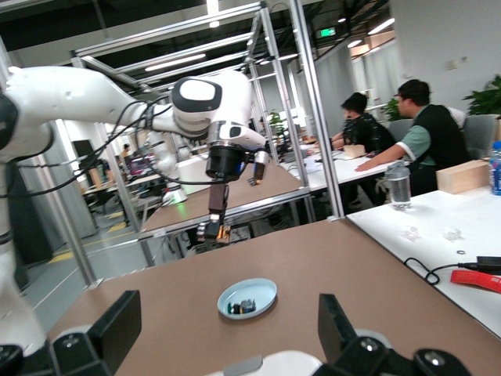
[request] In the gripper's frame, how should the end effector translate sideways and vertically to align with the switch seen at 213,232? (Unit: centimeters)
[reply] Move the gripper 6.2 centimeters to the left and 7.4 centimeters down.
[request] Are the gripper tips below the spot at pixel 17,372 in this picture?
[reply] No.
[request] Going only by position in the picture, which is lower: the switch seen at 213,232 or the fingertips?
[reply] The fingertips are lower in the picture.
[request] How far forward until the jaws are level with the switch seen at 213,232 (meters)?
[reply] Looks like 0.426 meters.
